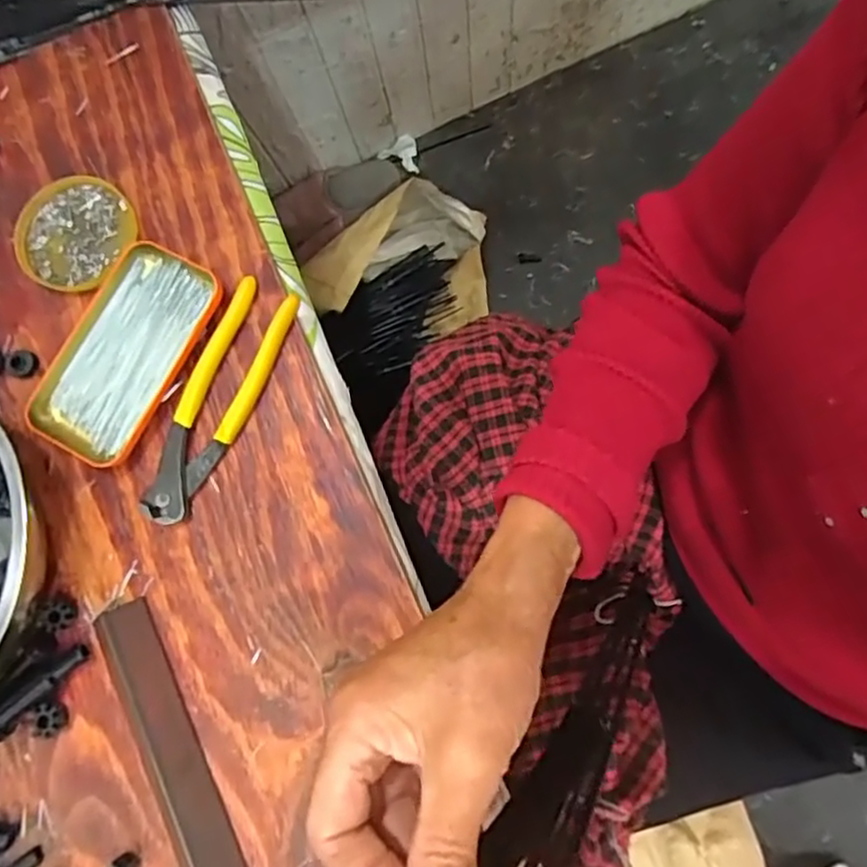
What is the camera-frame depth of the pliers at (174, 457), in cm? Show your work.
Opposite edges: (288, 294), (172, 525)
True span across the view ≈ 16.8 cm
Span in pixels = √((288 - 172)² + (525 - 294)²) = 258 px
Focal length ≈ 680 px
Depth = focal length × true span / span in pixels = 680 × 16.8 / 258 = 44.3 cm
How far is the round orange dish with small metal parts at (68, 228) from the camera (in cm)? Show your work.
Opposite edges: (12, 234), (139, 234)
True span across the view ≈ 9.0 cm
Span in pixels = 139 - 12 = 127 px
Depth = focal length × true span / span in pixels = 680 × 9.0 / 127 = 48.2 cm
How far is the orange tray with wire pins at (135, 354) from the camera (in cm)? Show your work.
Opposite edges: (186, 259), (64, 451)
True span across the view ≈ 15.1 cm
Span in pixels = √((186 - 64)² + (451 - 259)²) = 227 px
Depth = focal length × true span / span in pixels = 680 × 15.1 / 227 = 45.2 cm
